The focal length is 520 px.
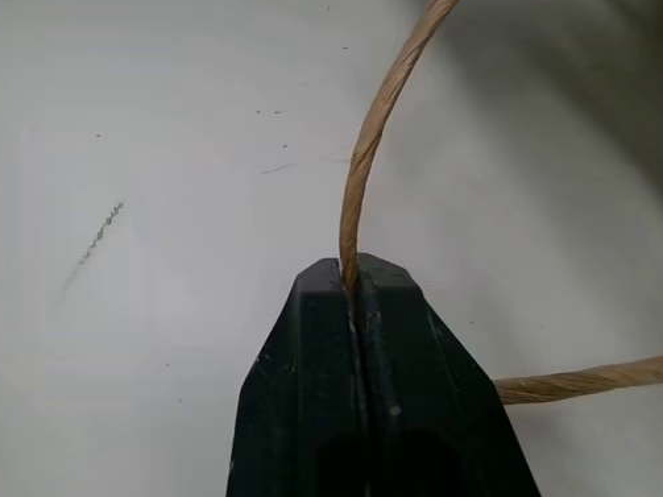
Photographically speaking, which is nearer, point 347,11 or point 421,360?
point 421,360

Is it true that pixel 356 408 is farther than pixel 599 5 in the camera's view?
No

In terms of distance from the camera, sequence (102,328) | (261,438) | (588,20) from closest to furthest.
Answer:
(261,438), (102,328), (588,20)

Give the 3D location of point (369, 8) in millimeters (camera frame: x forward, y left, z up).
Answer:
(141, -11, 66)

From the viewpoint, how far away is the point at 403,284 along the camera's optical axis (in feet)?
0.27

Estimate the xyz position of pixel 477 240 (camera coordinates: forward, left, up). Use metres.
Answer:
(0.117, -0.032, 0.002)

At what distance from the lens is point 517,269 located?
11.5 centimetres

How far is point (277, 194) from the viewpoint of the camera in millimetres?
118

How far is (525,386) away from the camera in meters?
0.10

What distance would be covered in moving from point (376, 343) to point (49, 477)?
7.0 centimetres

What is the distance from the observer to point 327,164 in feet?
0.40

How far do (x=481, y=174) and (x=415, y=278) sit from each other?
0.105 ft

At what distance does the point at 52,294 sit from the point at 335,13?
0.336ft

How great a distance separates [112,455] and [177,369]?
19 mm

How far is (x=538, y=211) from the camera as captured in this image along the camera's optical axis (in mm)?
123

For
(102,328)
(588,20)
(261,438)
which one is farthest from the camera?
(588,20)

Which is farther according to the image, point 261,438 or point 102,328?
point 102,328

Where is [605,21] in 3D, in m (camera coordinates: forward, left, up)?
(0.153, -0.079, 0.066)

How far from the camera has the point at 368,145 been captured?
0.12 m

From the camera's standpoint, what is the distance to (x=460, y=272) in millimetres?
113

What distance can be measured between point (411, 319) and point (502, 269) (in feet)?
0.16

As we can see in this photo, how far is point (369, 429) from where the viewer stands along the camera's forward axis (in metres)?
0.07
